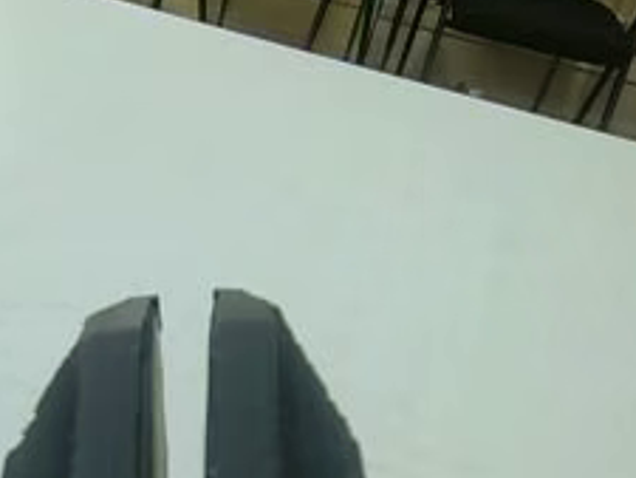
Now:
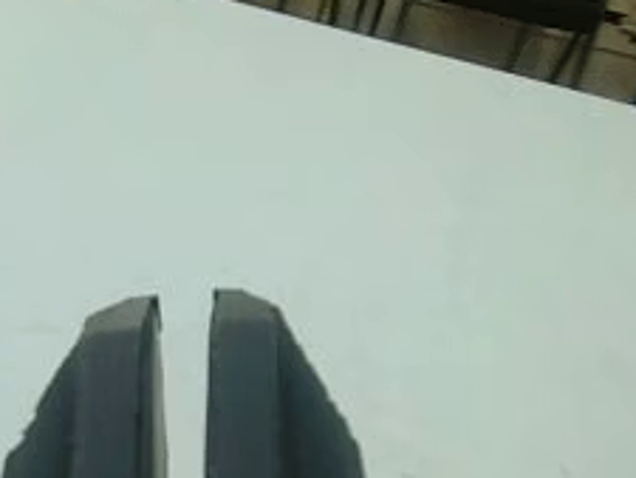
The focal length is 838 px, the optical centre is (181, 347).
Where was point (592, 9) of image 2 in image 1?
[623, 44]
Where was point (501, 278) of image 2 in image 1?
[530, 324]
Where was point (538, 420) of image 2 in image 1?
[565, 466]
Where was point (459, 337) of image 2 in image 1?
[488, 383]
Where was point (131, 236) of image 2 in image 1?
[172, 277]
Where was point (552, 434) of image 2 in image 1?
out of view
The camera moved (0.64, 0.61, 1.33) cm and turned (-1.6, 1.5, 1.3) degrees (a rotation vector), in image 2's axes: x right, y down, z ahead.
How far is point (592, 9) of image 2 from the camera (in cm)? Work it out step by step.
Same point in image 1: (623, 44)
Lens distortion: small
Corrected for the turn = (623, 44) rotated by (1.6, -1.5, -1.3) degrees = (593, 12)
Disparity in y = 12 - 9 = 3 px, too small to triangulate
Depth by eye ≈ 218.5 cm
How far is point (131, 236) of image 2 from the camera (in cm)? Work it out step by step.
Same point in image 1: (172, 277)
Lens distortion: small
Corrected for the turn = (172, 277) rotated by (1.6, -1.5, -1.3) degrees = (148, 254)
Disparity in y = 254 - 236 = 18 px
Pixels from centre = 254 - 347 = -93 px
Depth = (focal length * move down - pixels from centre * move ahead) / disparity = (838 * 0.61 - (-93) * 1.33) / 18 = (511.18 - (-123.69)) / 18 = 634.87 / 18 = 35.3 cm
